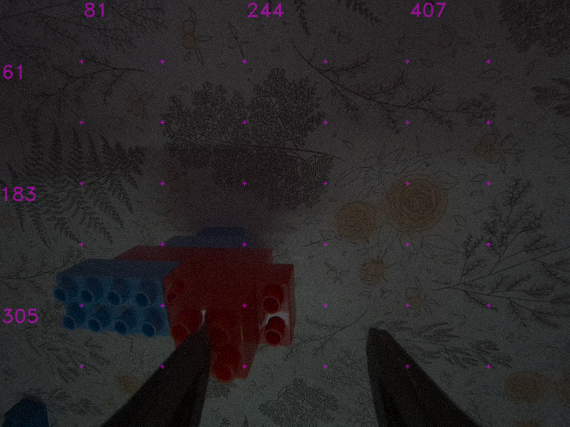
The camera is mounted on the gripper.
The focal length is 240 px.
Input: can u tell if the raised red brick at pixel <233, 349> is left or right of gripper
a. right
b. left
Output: b
